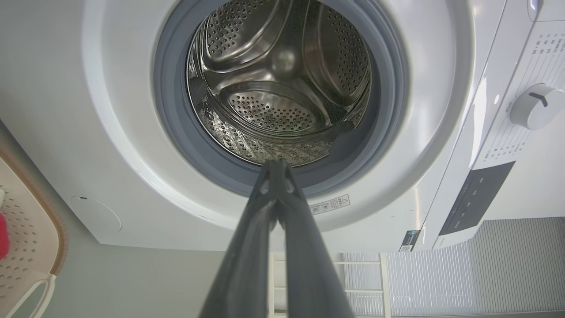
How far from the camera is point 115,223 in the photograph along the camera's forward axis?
44.4 centimetres

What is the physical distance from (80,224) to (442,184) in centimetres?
74.1

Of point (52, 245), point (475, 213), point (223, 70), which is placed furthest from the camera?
point (223, 70)

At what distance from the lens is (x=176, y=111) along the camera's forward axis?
32.2 cm

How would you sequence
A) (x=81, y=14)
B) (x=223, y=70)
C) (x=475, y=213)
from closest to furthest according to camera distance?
(x=81, y=14), (x=475, y=213), (x=223, y=70)

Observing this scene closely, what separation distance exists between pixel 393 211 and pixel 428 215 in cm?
6.5

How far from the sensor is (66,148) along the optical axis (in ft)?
1.13

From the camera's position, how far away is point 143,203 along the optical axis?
401mm

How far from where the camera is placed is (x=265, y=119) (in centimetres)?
73.7

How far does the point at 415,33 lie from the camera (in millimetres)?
244

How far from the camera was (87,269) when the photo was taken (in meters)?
0.49

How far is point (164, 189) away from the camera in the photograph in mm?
387

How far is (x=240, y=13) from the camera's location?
585 millimetres

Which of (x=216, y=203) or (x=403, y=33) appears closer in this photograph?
(x=403, y=33)

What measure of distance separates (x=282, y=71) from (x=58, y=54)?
1.628ft

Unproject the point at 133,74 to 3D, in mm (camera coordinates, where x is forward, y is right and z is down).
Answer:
(293, -203, -108)

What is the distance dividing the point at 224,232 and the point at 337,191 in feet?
0.77

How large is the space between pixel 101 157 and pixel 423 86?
1.612 ft

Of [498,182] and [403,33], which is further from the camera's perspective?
[498,182]

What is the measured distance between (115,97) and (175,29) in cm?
14.3

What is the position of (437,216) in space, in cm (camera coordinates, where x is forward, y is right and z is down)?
(37.3, 27.3, 11.1)

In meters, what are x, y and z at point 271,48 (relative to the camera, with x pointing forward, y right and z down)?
(0.610, -0.027, -0.296)

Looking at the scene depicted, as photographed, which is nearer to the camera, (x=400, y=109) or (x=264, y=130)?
(x=400, y=109)
